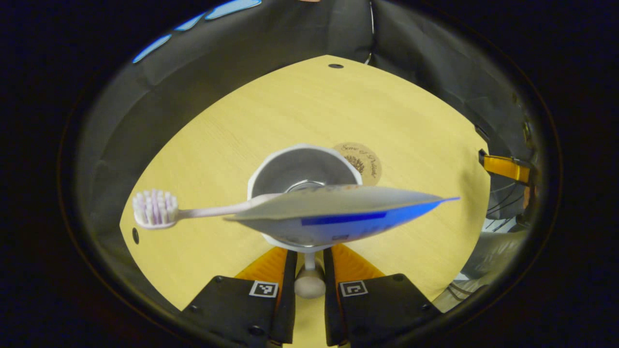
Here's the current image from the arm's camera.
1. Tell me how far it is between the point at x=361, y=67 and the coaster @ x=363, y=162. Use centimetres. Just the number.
49.8
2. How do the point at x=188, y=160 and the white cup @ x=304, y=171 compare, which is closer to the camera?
white cup @ x=304, y=171
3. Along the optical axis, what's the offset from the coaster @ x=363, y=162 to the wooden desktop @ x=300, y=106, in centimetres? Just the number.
6.9
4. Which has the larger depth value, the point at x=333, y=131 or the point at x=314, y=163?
point at x=333, y=131
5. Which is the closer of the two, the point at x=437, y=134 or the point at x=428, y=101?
point at x=437, y=134
